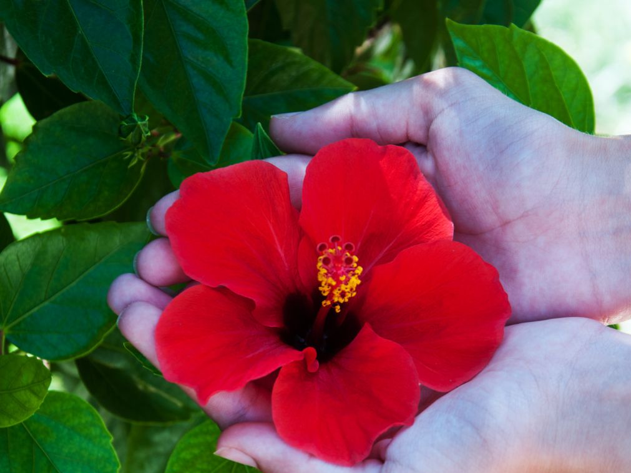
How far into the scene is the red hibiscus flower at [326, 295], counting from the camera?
Roughly 470 mm.

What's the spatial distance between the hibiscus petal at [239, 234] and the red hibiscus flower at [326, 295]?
Roughly 41 mm.

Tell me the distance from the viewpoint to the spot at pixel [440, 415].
Roughly 437 mm.

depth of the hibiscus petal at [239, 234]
Roughly 456 mm.

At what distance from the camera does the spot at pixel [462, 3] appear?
Roughly 528 mm.

